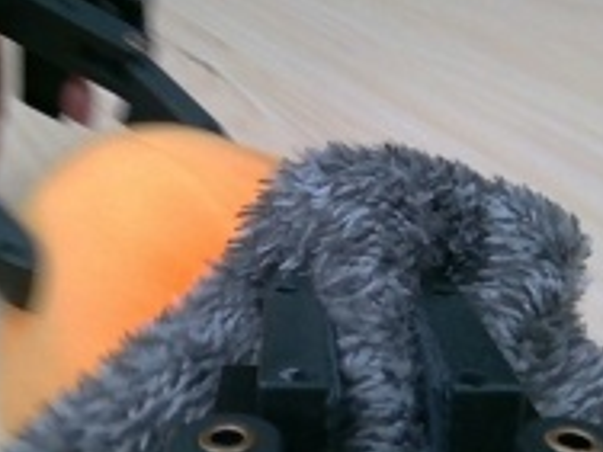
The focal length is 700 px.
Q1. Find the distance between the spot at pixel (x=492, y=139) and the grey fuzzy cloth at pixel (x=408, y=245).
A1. 28.4 centimetres

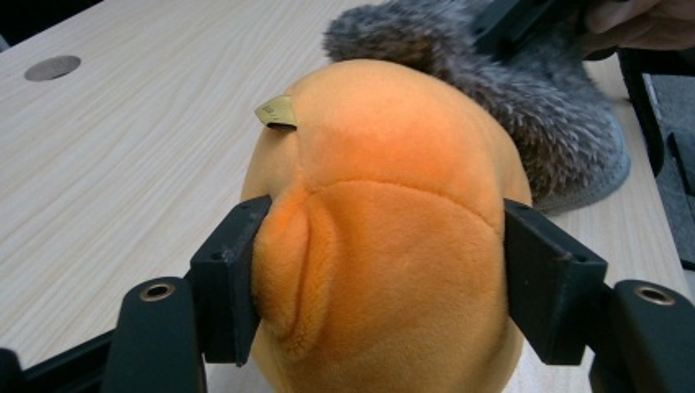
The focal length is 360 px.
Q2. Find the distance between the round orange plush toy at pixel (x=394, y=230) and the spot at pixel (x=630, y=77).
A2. 32.6 centimetres

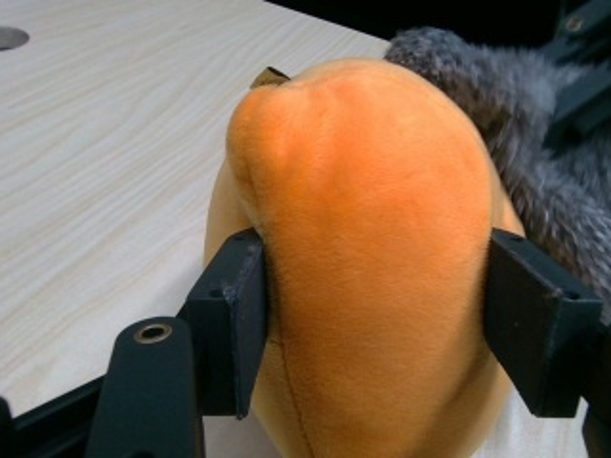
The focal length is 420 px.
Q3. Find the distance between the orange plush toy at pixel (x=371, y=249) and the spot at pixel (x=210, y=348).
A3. 3.5 centimetres

